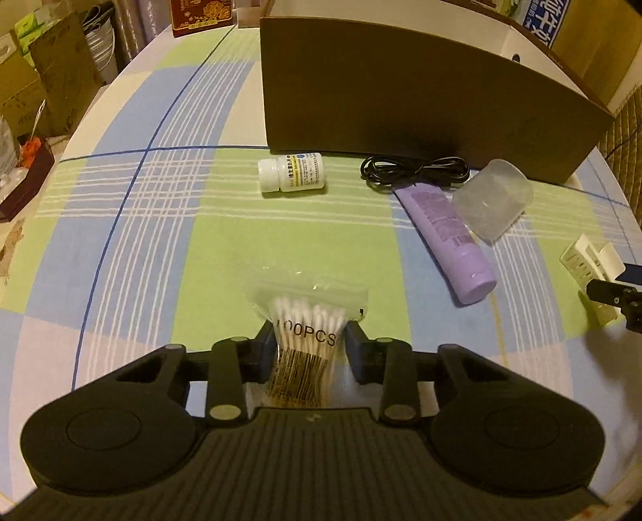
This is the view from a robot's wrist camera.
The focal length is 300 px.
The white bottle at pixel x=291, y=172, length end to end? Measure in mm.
46 mm

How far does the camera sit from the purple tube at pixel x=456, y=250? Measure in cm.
17.8 cm

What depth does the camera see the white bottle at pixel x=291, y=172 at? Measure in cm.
20.4 cm

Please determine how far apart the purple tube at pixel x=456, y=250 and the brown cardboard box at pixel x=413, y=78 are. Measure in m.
0.121 m

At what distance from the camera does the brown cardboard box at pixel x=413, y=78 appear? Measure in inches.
6.8 in

